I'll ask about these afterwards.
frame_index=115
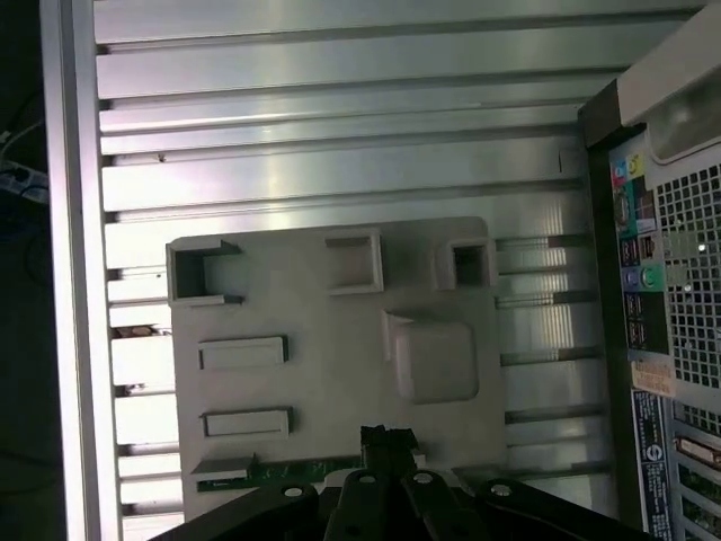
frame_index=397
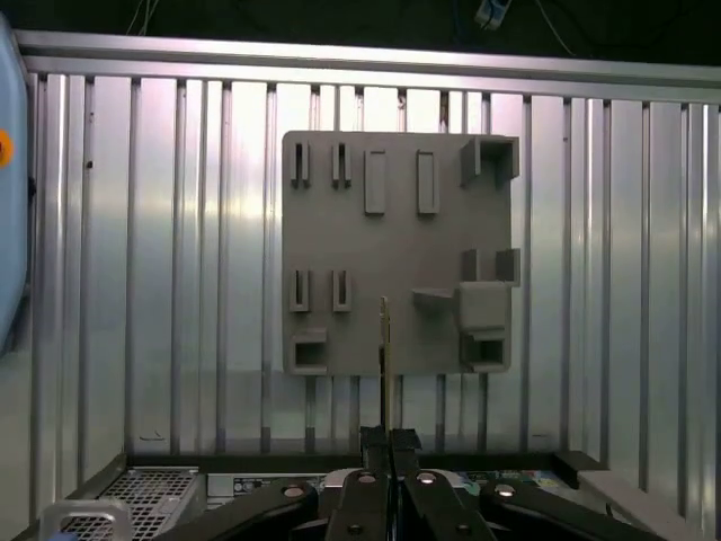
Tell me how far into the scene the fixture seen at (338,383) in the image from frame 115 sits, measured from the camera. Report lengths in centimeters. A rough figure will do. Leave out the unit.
30
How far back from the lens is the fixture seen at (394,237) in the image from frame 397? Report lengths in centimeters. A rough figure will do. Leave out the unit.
40
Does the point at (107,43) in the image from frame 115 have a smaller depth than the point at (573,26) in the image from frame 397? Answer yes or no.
yes
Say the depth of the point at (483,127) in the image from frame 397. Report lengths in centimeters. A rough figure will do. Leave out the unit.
42
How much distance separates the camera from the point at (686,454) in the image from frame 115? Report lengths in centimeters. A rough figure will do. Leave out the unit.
27
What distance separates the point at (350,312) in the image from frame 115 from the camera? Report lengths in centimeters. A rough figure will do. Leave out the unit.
30
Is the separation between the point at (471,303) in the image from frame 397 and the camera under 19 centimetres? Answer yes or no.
no
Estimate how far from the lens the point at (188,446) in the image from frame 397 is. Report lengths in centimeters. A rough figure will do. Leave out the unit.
39
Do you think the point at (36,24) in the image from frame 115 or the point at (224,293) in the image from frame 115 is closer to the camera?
point at (224,293) in the image from frame 115
